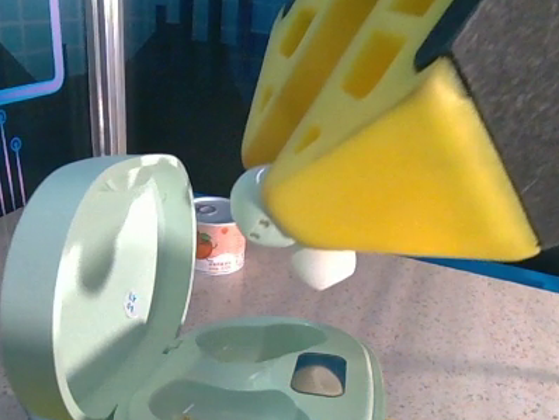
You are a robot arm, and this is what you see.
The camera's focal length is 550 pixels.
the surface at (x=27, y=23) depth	26.6 inches
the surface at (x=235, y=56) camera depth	29.6 inches
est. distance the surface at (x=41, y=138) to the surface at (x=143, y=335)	27.9 inches
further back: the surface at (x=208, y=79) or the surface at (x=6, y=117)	the surface at (x=208, y=79)
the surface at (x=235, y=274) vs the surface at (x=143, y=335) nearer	the surface at (x=143, y=335)
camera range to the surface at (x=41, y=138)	29.0 inches
